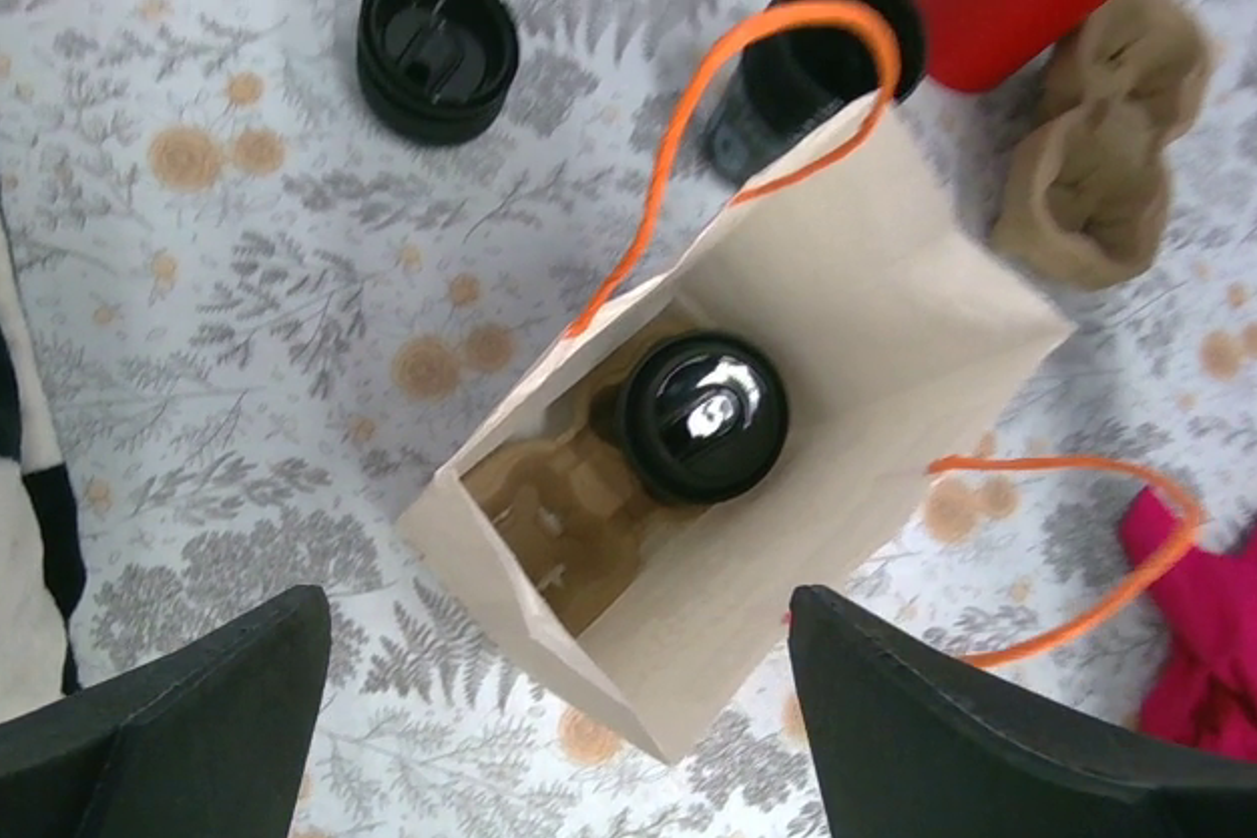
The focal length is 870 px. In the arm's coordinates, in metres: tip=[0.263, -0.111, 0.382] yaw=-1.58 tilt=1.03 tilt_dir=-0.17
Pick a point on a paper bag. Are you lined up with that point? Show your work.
Paper bag: pixel (836, 268)
Spot straight below the gripper: (405, 596)
Error right in the image ~ 0.153 m
Error up in the image ~ 0.133 m
Image right, in the arm's axes = (cos(yaw), sin(yaw)) = (cos(-1.58), sin(-1.58)) = (-0.009, -1.000)
Image up, in the arm's axes = (-sin(yaw), cos(yaw)) = (1.000, -0.009)
Move = error right * image right + error up * image up = 0.153 * (-0.009, -1.000) + 0.133 * (1.000, -0.009) = (0.132, -0.154) m
Goal = tip + move = (0.263, -0.111) + (0.132, -0.154) = (0.395, -0.265) m
Distance to move = sqrt(0.132**2 + (-0.154)**2) = 0.203 m
Lined up (within 0.02 m)? 0.203 >= 0.02, so no
